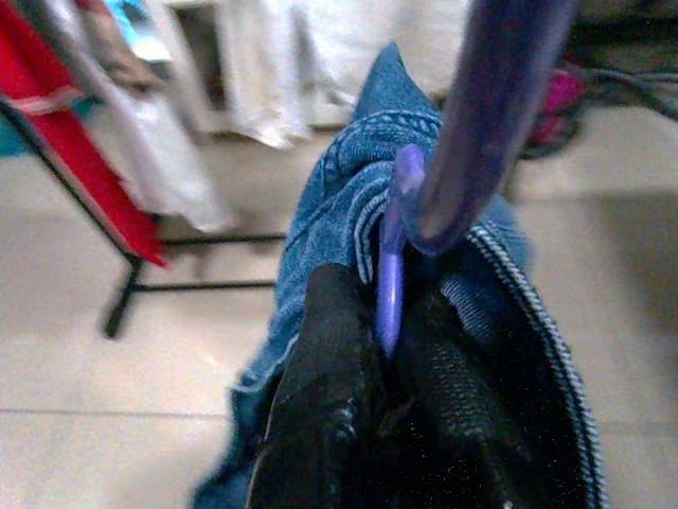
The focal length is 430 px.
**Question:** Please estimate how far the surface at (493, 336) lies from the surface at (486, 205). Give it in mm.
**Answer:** 26

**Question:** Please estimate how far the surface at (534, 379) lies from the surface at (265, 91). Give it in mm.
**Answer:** 663

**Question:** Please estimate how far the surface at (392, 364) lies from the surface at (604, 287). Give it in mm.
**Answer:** 1049

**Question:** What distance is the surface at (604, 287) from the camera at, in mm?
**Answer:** 943

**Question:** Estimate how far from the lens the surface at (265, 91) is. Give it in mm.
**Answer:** 660

